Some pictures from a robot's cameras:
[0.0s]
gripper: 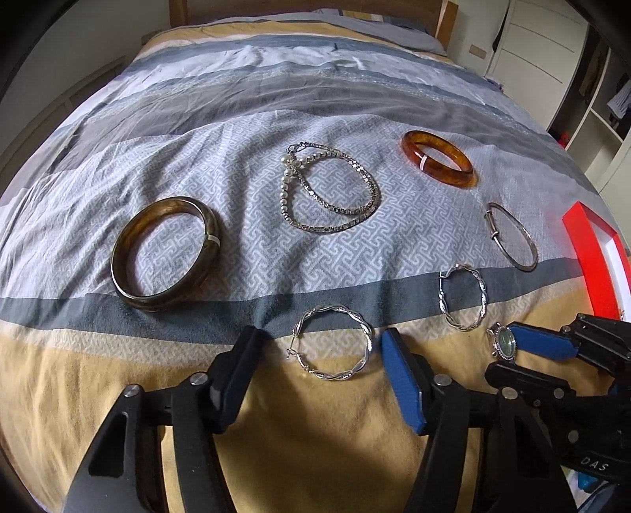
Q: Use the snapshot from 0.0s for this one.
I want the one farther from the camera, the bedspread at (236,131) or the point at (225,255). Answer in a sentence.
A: Of the bedspread at (236,131) and the point at (225,255), the one sitting further away is the bedspread at (236,131).
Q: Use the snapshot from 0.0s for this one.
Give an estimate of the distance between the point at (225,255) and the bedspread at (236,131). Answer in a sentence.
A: The distance from the point at (225,255) to the bedspread at (236,131) is 0.128 m.
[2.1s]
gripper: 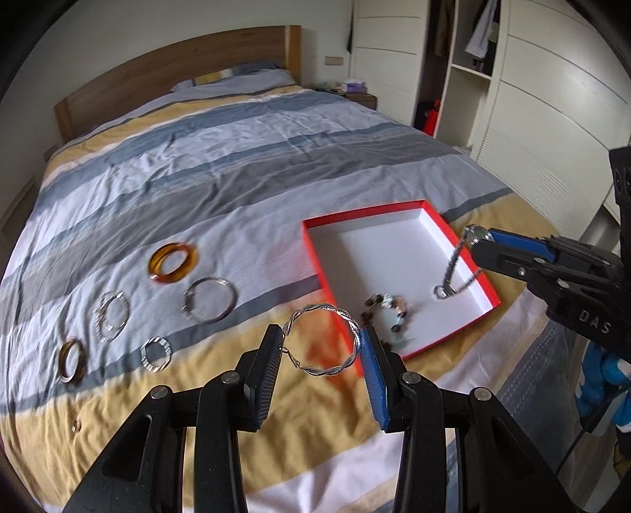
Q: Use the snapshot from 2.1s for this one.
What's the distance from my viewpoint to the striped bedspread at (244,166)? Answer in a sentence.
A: In camera coordinates, the striped bedspread at (244,166) has a depth of 0.493 m.
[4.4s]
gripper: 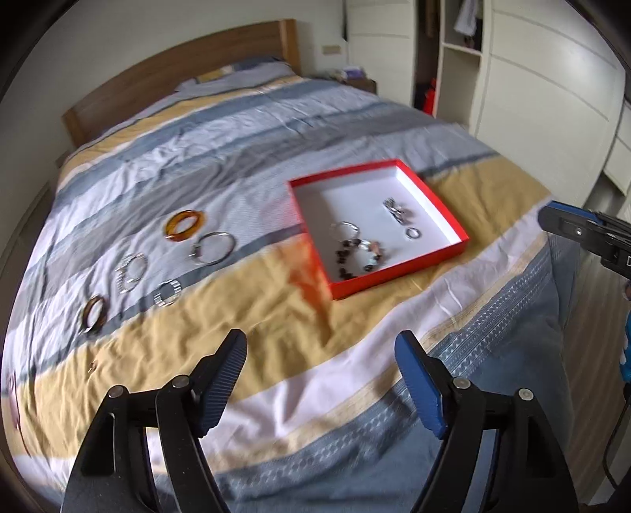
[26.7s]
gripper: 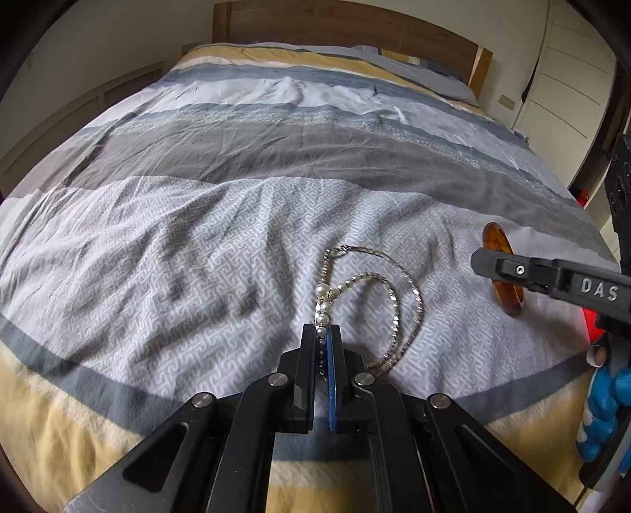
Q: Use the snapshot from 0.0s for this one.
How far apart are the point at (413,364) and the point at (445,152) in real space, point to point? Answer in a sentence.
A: The Euclidean distance from the point at (413,364) to the point at (445,152) measures 0.217 m.
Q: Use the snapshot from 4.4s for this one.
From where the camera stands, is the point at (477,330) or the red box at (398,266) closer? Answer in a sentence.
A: Checking the point at (477,330) against the red box at (398,266), the one with less depth is the point at (477,330).
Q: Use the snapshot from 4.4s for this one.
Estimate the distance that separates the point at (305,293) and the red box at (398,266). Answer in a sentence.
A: The 3D distance between the point at (305,293) and the red box at (398,266) comes to 0.114 m.
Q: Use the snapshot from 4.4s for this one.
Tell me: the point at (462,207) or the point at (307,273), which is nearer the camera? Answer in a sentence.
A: The point at (462,207) and the point at (307,273) differ in depth, and the closer of them is the point at (307,273).
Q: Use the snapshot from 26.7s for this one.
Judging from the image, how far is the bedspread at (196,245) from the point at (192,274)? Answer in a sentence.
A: The direct distance between the bedspread at (196,245) and the point at (192,274) works out to 0.023 m.
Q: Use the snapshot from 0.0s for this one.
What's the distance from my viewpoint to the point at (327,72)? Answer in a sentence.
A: The point at (327,72) sits 0.305 m from the camera.
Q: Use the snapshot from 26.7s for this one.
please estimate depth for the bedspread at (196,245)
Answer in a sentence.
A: The bedspread at (196,245) has a depth from the camera of 0.146 m.
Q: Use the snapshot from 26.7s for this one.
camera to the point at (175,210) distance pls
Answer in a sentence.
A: In camera coordinates, the point at (175,210) has a depth of 0.157 m.
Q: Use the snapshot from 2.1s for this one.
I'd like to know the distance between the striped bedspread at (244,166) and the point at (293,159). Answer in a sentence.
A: Going straight from the striped bedspread at (244,166) to the point at (293,159) covers 0.111 m.
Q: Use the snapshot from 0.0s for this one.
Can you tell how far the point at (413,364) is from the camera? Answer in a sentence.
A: Along the camera's viewing axis, the point at (413,364) is 0.082 m out.
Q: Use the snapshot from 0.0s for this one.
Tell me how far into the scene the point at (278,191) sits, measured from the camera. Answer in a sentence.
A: Measured from the camera, the point at (278,191) is 0.146 m away.
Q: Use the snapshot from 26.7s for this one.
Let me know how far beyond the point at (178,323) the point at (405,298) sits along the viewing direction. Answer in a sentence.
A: The point at (405,298) sits deeper in the scene than the point at (178,323), by 0.031 m.
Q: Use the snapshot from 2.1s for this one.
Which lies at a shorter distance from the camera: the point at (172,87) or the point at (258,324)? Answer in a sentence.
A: Of the point at (258,324) and the point at (172,87), the one nearer the lens is the point at (258,324).
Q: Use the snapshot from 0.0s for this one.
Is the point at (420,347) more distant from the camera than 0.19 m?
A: no
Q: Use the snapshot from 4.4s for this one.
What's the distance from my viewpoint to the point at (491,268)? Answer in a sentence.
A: The camera sees the point at (491,268) at a depth of 0.284 m.
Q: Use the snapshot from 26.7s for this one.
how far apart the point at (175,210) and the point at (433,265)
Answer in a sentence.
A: In the real scene, the point at (175,210) and the point at (433,265) are separated by 0.198 m, point to point.
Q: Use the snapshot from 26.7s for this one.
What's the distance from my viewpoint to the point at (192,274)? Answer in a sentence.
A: Looking through the camera, the point at (192,274) is about 0.132 m away.
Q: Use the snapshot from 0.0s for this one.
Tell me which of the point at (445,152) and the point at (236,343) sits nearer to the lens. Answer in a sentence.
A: Between the point at (445,152) and the point at (236,343), the one more in the foreground is the point at (236,343).
